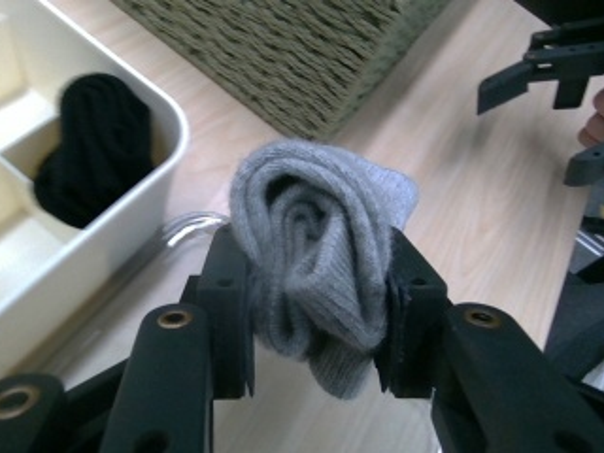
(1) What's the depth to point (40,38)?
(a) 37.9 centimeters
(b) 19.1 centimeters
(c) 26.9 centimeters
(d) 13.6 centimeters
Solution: (b) 19.1 centimeters
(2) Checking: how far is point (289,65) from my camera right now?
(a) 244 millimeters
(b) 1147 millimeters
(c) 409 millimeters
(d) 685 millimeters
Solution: (a) 244 millimeters
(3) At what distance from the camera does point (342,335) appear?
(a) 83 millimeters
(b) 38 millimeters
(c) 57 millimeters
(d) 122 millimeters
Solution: (a) 83 millimeters
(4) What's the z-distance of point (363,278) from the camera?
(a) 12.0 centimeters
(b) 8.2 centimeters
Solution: (b) 8.2 centimeters
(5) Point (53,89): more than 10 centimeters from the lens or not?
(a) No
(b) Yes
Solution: (b) Yes
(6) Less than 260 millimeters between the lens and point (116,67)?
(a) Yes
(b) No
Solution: (a) Yes
